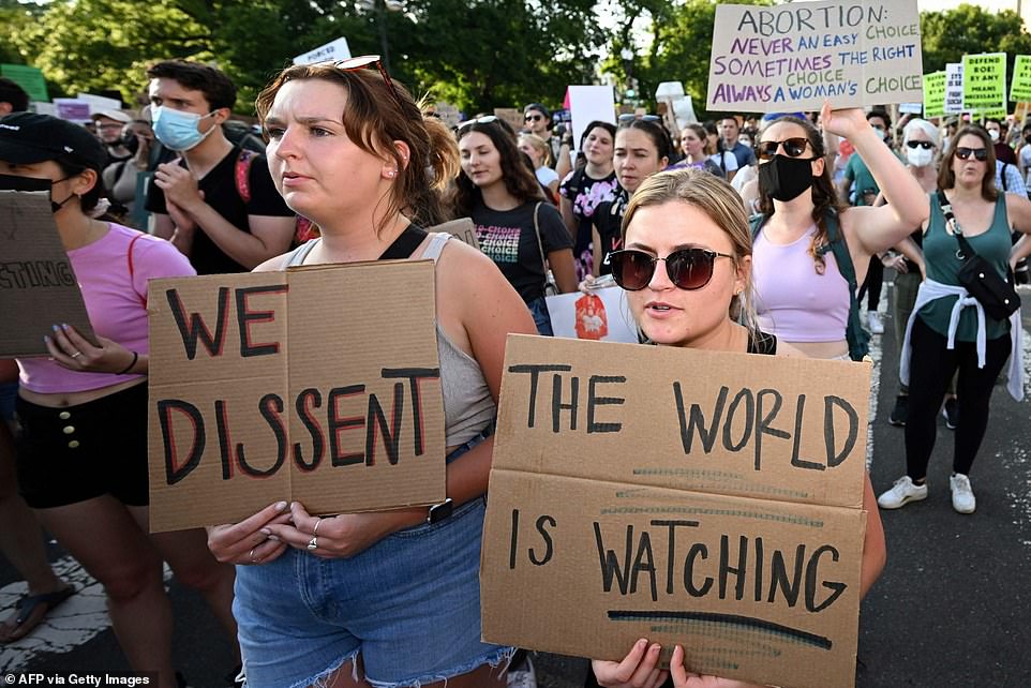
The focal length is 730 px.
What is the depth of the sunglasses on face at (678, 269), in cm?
145.5
